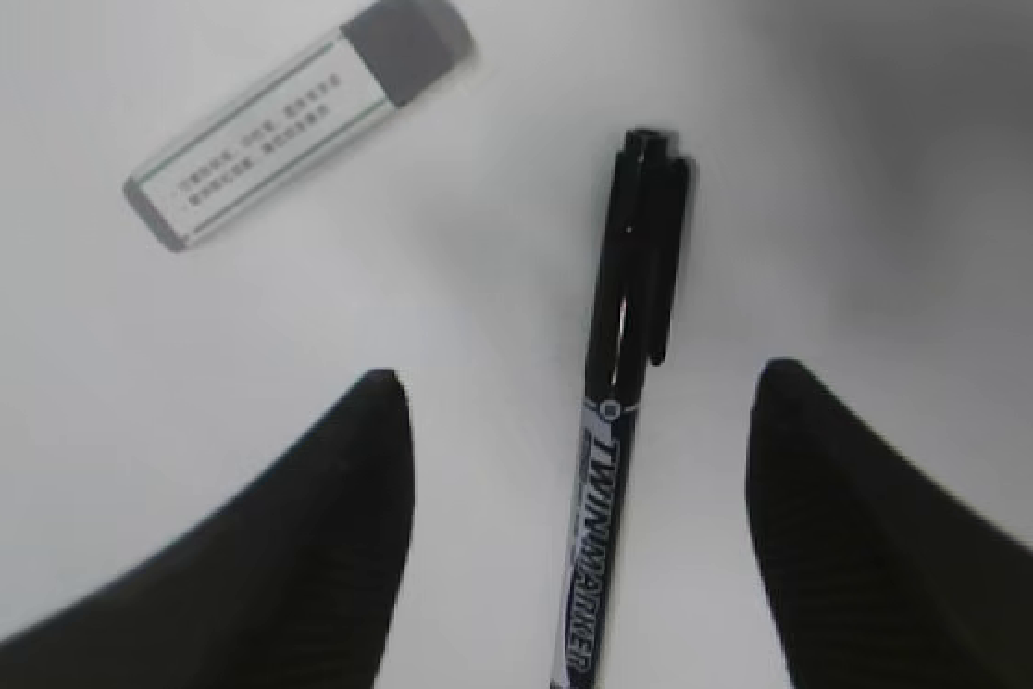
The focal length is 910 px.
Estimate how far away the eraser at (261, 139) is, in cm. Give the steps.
Physical size ≈ 6.1 cm
Edges: (143, 219), (437, 23)
Size in the image = √((437 − 143)² + (219 − 23)²) = 353 px
Distance = focal length × physical size ÷ size in the image = 910 × 6.1 ÷ 353 = 15.7 cm
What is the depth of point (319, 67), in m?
0.148
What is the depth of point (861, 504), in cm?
8.4
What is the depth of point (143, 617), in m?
0.067
